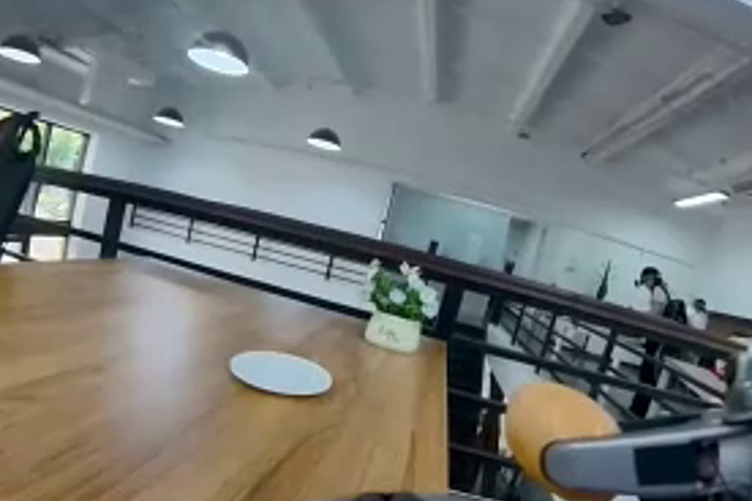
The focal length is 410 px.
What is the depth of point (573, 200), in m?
5.012
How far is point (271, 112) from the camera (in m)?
5.424
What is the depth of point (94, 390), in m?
0.409
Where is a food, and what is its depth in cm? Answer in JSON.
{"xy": [549, 431], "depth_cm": 22.1}
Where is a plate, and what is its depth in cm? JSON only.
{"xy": [282, 374], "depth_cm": 59.7}
